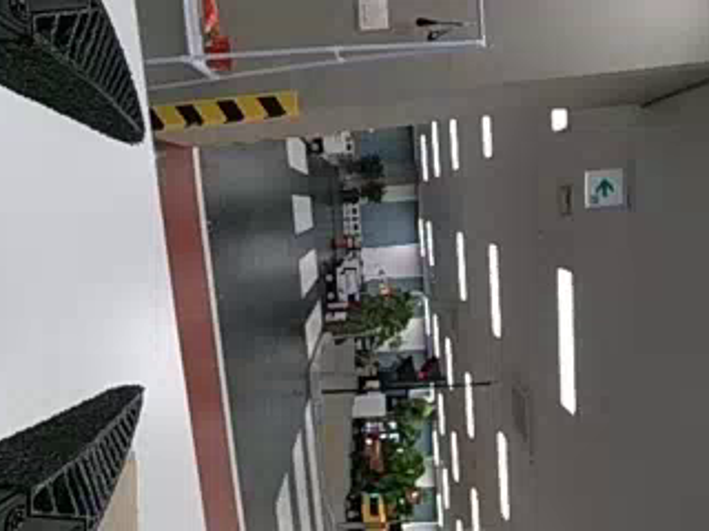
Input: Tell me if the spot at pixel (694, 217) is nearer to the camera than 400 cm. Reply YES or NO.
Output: YES
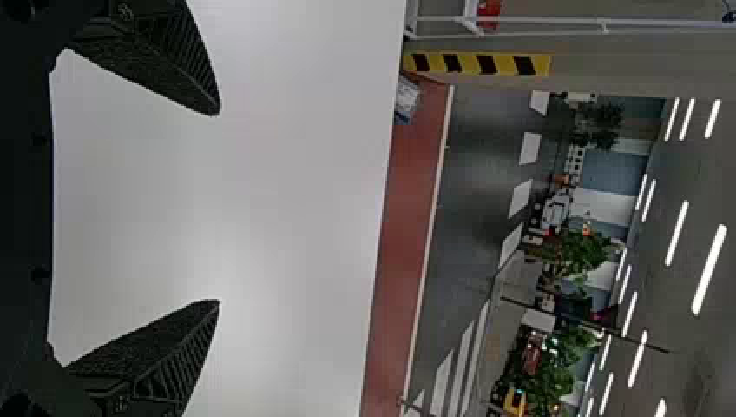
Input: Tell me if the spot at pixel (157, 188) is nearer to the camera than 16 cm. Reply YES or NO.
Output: NO
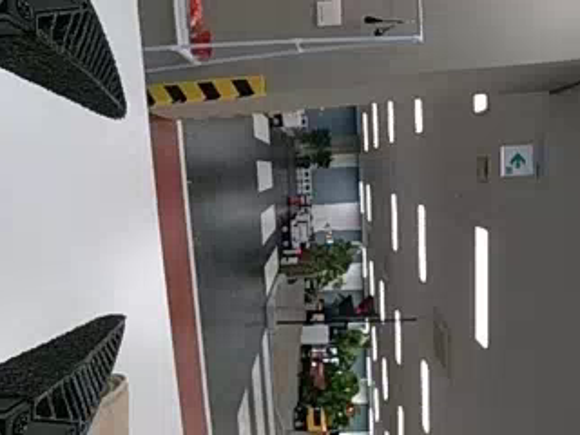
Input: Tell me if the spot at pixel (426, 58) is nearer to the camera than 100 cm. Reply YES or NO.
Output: NO
